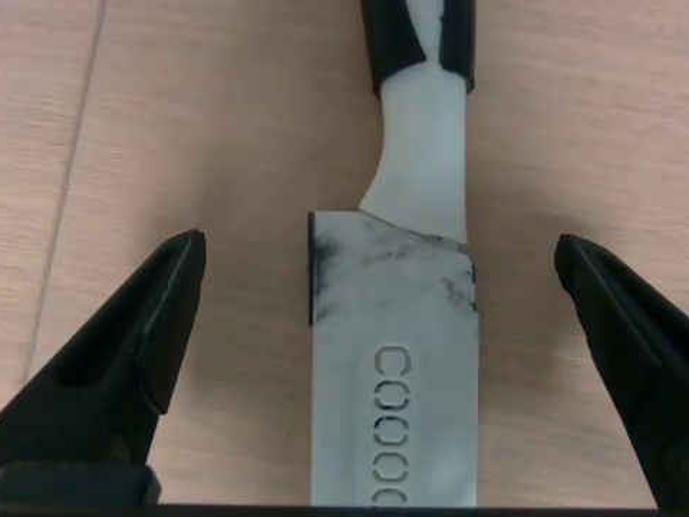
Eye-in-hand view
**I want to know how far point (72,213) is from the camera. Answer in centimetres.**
15.8cm

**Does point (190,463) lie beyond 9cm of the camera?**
Yes

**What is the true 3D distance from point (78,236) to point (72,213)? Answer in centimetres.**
0.8cm

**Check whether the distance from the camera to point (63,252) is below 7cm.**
No

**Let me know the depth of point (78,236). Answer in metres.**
0.160m

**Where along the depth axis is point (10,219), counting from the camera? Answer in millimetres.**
156mm

